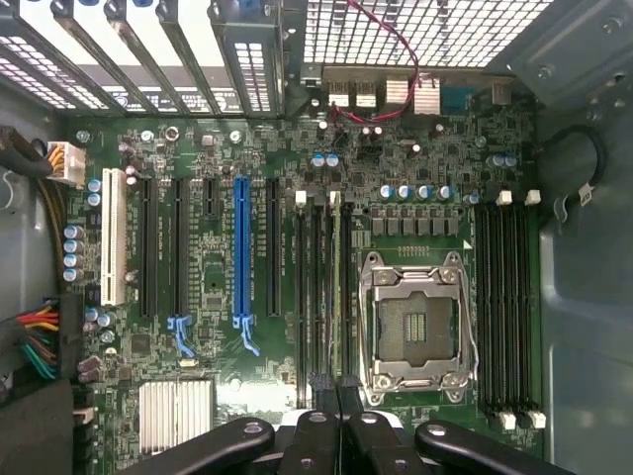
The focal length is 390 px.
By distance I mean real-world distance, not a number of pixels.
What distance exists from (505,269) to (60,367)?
0.291 metres

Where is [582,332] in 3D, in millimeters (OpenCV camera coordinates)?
(164, 55, 238)

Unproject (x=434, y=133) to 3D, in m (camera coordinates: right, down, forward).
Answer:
(0.082, -0.075, 0.267)

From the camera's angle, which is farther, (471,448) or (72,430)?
(72,430)

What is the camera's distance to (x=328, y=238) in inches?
10.37

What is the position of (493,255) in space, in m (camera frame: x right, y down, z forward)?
(0.122, 0.009, 0.267)

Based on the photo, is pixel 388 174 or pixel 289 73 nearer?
pixel 289 73

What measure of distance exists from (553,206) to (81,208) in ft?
1.037

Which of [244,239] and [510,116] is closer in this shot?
[244,239]

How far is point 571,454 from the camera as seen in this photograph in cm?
24.6

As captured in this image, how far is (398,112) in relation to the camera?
25.7 centimetres

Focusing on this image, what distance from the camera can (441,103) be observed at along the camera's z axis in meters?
0.267

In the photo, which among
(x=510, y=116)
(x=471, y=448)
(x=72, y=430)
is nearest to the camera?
(x=471, y=448)

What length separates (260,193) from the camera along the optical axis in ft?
0.863

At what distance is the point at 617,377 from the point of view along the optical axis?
21.1 cm

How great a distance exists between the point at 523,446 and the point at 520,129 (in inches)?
8.82

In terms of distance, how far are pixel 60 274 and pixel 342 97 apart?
0.216 meters

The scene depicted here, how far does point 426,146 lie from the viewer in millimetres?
272

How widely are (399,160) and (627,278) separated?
0.483 ft

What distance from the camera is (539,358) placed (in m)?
0.270

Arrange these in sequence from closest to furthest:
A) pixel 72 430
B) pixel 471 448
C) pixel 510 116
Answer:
pixel 471 448
pixel 72 430
pixel 510 116

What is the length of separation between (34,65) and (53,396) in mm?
174

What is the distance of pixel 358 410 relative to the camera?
0.109 meters
